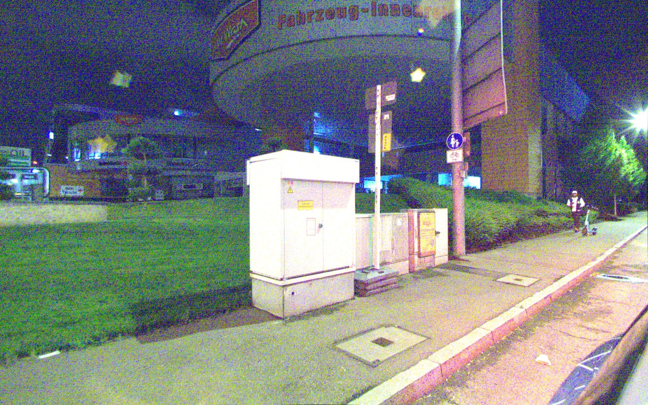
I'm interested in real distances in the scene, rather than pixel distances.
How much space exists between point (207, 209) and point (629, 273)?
10.9 m

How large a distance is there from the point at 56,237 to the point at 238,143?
49.1 metres

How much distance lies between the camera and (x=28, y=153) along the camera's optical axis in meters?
50.3

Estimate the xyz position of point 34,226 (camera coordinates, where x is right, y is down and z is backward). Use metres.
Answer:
(-4.82, 0.46, -5.67)

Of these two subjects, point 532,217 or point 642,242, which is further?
point 532,217

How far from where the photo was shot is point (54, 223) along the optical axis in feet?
21.0

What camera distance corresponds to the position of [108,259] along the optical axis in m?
5.05

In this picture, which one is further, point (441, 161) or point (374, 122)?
point (441, 161)

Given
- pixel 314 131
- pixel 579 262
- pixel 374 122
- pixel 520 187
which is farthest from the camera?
pixel 314 131

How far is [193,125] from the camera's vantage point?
4916cm

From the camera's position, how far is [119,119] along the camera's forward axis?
4740 centimetres

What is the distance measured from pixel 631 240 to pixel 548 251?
5.96m

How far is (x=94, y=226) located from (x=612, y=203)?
46.6m

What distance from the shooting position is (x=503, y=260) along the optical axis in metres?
7.51

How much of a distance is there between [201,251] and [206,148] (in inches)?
2295

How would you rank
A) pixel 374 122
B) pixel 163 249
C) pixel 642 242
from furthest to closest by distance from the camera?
1. pixel 642 242
2. pixel 163 249
3. pixel 374 122

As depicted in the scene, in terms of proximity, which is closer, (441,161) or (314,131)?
(441,161)

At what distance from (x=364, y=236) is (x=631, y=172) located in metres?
32.7

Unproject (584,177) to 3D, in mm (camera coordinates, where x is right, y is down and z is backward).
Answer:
(22619, -1732, -28625)

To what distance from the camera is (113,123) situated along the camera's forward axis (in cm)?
4763

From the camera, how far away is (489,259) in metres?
7.67

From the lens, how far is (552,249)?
9.29 m

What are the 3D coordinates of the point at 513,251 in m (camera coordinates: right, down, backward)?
(5.10, 1.34, -8.82)
